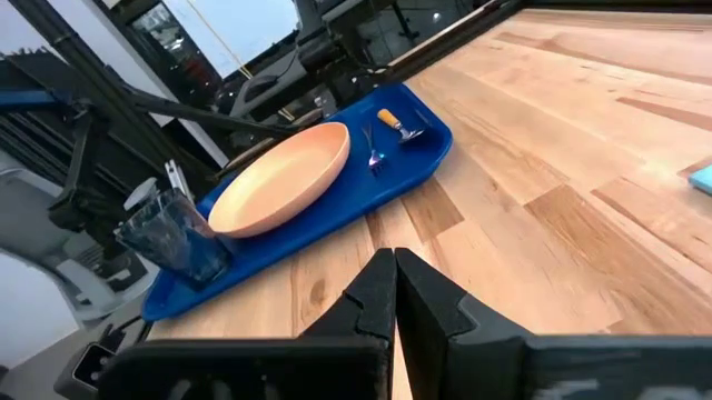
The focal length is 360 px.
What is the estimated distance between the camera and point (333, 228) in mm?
396

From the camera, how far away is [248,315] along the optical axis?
0.376 metres

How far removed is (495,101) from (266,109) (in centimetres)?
78.0

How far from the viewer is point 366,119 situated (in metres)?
0.632

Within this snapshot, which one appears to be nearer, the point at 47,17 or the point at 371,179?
the point at 371,179

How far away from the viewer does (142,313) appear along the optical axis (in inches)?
17.58

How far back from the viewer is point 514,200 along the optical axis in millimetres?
309

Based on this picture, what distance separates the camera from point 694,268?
199 millimetres

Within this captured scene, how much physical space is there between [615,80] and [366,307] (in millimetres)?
417

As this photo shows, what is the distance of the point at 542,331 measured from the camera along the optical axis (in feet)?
0.706

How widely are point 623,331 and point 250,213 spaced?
485 millimetres

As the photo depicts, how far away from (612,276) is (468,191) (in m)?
0.151

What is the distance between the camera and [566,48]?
0.468m

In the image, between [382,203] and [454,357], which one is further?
[382,203]

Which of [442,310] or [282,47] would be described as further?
[282,47]

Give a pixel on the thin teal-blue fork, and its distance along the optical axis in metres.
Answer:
(373, 150), 0.516 metres

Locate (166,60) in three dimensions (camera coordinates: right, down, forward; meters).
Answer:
(-1.754, -1.247, 3.178)

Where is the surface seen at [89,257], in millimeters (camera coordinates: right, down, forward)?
(-1239, 254, 1614)
